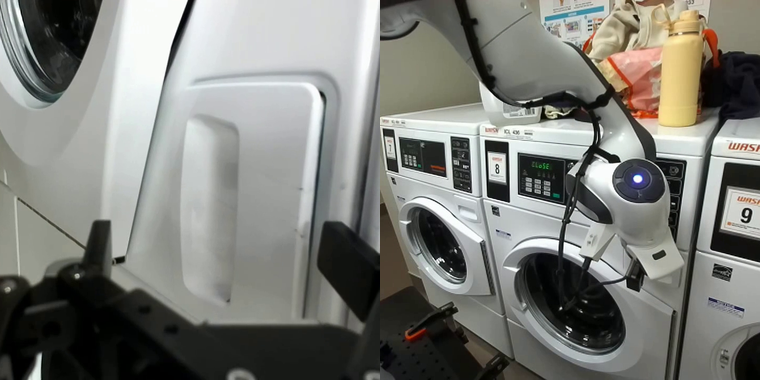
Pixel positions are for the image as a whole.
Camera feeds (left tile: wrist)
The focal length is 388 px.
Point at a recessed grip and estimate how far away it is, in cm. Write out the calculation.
Position in the image: (209, 212)
Endpoints: (205, 299), (212, 118)
Apparent size = sqrt((212 - 205)^2 + (299 - 118)^2) = 181 px
Physical size: about 11.1 cm
Distance = focal length * physical size / apparent size = 388 * 11.1 / 181 = 23.8 cm
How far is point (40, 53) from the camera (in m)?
0.45
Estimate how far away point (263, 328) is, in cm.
9.4
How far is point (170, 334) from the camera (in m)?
0.08
